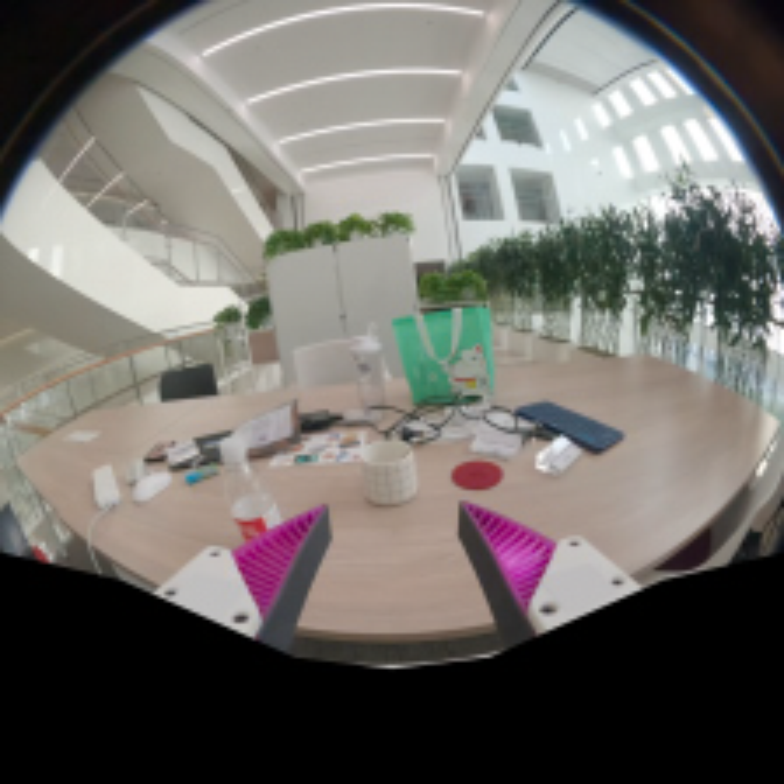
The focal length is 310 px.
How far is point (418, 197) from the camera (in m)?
6.95
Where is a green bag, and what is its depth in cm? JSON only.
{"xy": [442, 351], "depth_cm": 80.2}
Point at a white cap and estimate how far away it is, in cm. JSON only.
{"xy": [232, 449], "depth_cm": 32.7}
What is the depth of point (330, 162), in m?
6.26
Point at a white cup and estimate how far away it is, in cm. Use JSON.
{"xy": [386, 467], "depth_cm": 43.1}
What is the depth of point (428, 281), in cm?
311.2
